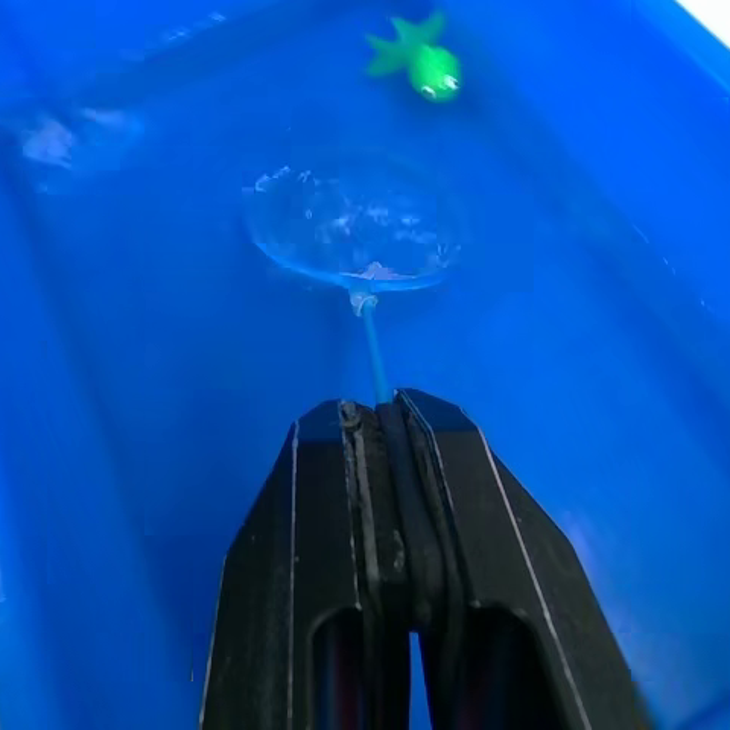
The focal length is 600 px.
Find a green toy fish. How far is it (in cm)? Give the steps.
Location: (432, 67)
Edge pixels: (376, 57), (455, 57)
Size in pixels = 455 - 376 = 79 px
True size ≈ 2.6 cm
Depth = focal length * true size / size in pixels = 600 * 2.6 / 79 = 19.7 cm
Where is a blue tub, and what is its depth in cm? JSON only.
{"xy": [624, 326], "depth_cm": 16.1}
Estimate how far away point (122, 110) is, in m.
0.201
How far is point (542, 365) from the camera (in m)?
0.160
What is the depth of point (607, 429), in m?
0.152
